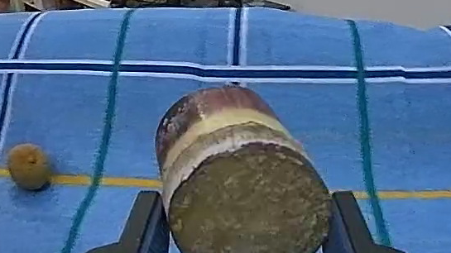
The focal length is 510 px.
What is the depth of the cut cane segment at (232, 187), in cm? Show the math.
True size ≈ 3.3 cm
Opposite edges: (169, 225), (301, 146)
Apparent size = sqrt((301 - 169)^2 + (225 - 146)^2) = 154 px
Distance = focal length * true size / apparent size = 510 * 3.3 / 154 = 10.9 cm
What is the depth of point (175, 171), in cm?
10.9
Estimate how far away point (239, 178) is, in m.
0.104
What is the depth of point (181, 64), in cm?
32.9
